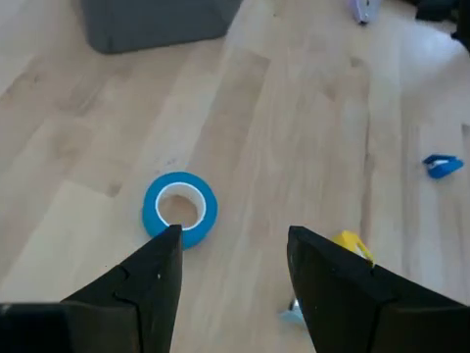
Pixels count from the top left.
Query: If the end effector travels 80 millimeters straight along where it's pointed, does it stop short of the blue tape roll?
Result: Yes.
Query: If the end effector travels 500 millimeters straight along where it's pointed, does it stop short of the grey bin at [129, 25]?
Result: No.
Query: What move in the plane normal to the approach direction makes the tool tip face the grey bin at [129, 25] head-on? A rough figure will do. Use a full sentence.
Result: The planar move that aligns the end effector with the grey bin at [129, 25] is 87 millimeters to the left and 94 millimeters up.
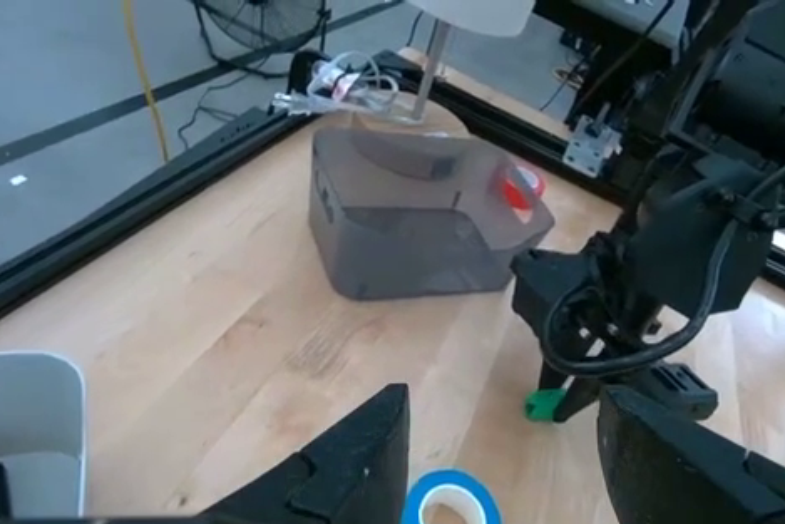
Query: If the end effector travels 300 millimeters straight along where it's pointed, does it stop short of the blue tape roll?
Result: No.
Query: What move in the plane normal to the approach direction makes the tool tip face the blue tape roll head-on? A rough figure will do. Use a full sentence.
Result: The planar move that aligns the end effector with the blue tape roll is 12 millimeters to the left and 164 millimeters down.
